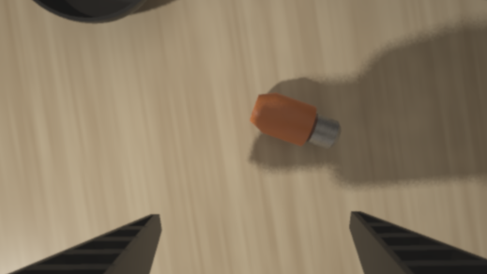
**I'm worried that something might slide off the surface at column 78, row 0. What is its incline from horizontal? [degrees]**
0

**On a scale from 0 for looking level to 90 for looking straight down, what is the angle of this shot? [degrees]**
85

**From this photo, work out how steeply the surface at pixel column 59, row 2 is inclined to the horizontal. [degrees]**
62

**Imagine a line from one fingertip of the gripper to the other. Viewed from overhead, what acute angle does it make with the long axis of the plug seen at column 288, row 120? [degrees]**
20

